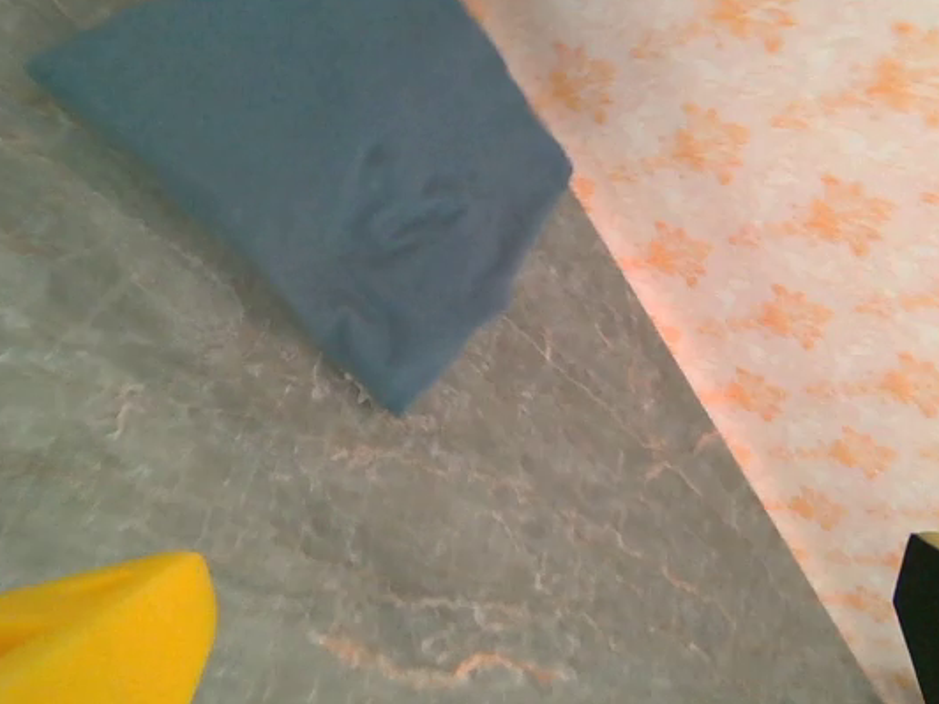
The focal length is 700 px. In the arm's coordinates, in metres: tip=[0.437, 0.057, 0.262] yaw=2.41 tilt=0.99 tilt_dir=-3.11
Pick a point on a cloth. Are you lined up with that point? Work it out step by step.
Cloth: pixel (311, 90)
Spot straight below the gripper: (79, 483)
Offset right in the image: about 0.064 m
Offset up in the image: about 0.169 m
Image right, in the arm's axes = (cos(yaw), sin(yaw)) = (cos(2.41), sin(2.41)) = (-0.744, 0.668)
Image up, in the arm's axes = (-sin(yaw), cos(yaw)) = (-0.668, -0.744)
Move = offset right * image right + offset up * image up = 0.064 * (-0.744, 0.668) + 0.169 * (-0.668, -0.744) = (-0.161, -0.083) m
Target = tip + move = (0.437, 0.057) + (-0.161, -0.083) = (0.276, -0.026) m
Length of the move = sqrt((-0.161)^2 + (-0.083)^2) = 0.181 m
Lined up (within 0.02 m)? 0.181 >= 0.02, so no
